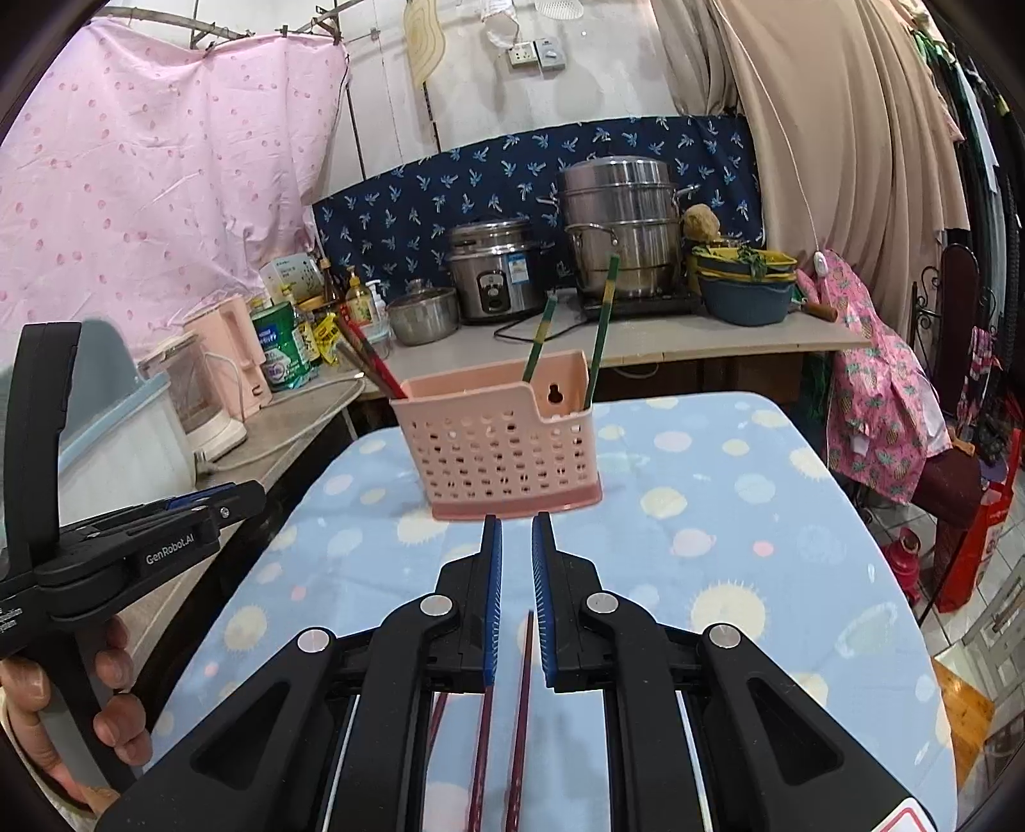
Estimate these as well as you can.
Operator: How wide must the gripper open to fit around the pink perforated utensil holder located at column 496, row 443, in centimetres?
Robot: 18.0 centimetres
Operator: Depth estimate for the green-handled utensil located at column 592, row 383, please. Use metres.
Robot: 0.342 metres
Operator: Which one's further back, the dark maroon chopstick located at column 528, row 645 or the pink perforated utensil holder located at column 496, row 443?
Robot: the pink perforated utensil holder
